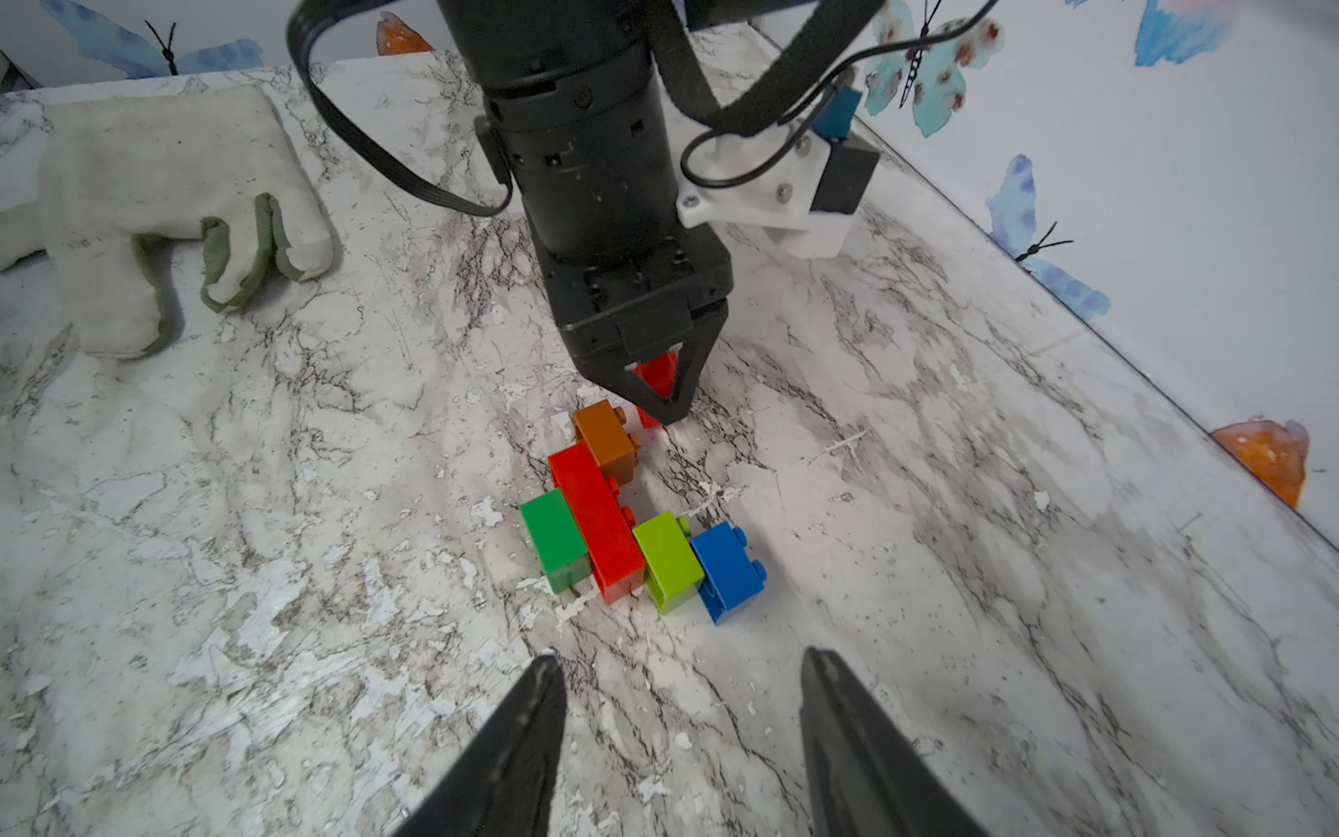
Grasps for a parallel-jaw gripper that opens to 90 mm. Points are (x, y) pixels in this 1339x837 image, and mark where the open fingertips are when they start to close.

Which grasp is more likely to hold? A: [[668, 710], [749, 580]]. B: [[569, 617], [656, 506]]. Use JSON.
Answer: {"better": "B", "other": "off_balance"}

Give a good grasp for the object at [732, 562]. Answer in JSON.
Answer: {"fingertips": [[544, 625], [669, 504]]}

